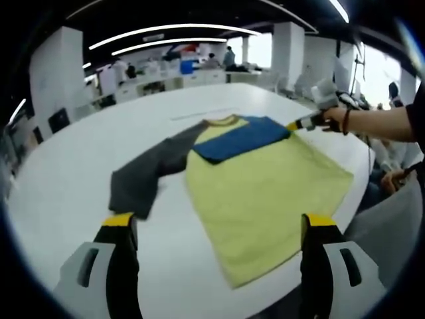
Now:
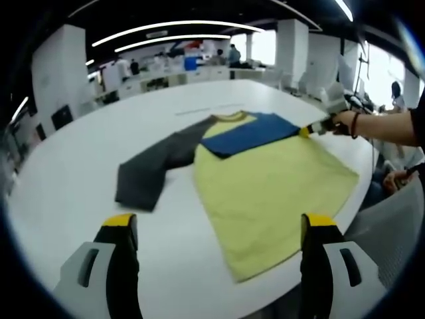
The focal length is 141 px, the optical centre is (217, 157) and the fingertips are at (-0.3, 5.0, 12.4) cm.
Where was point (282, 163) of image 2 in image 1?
[275, 166]
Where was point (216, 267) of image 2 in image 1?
[212, 272]
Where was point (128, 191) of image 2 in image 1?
[121, 199]
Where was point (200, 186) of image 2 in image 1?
[193, 192]
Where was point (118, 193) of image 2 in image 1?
[111, 200]
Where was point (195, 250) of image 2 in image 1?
[190, 256]
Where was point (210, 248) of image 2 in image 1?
[205, 253]
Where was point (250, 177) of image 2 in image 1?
[243, 182]
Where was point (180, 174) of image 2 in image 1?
[173, 180]
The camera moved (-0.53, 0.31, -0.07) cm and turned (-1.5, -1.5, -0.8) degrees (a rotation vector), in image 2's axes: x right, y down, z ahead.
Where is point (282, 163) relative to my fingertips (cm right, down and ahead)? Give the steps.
In image 1: (275, 166)
Lens distortion: small
Corrected for the turn = (275, 166) rotated by (1.5, 1.5, 0.8) degrees = (279, 163)
Shift in x = 279 - 282 = -3 px, too small to triangulate
Depth by eye ≈ 29.2 cm
Right of the camera ≈ 14.5 cm
Down from the camera ≈ 1.3 cm
Offset = (right, down, depth) - fingertips = (14.5, 1.3, 29.2) - (-0.3, 5.0, 12.4) = (14.8, -3.7, 16.8) cm
Between the fingers? no
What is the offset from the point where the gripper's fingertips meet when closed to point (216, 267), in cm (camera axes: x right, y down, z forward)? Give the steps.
In image 1: (212, 272)
Lens distortion: too large to triangulate
Depth by eye ≈ 14.1 cm
Right of the camera ≈ -0.2 cm
Down from the camera ≈ 14.2 cm
Offset = (right, down, depth) - fingertips = (-0.2, 14.2, 14.1) - (-0.3, 5.0, 12.4) = (0.1, 9.2, 1.7) cm
Between the fingers? no
